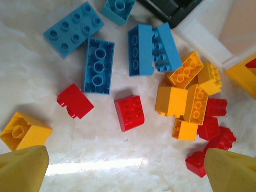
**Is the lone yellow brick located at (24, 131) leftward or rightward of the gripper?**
Left.

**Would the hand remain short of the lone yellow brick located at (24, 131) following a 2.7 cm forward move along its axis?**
Yes.

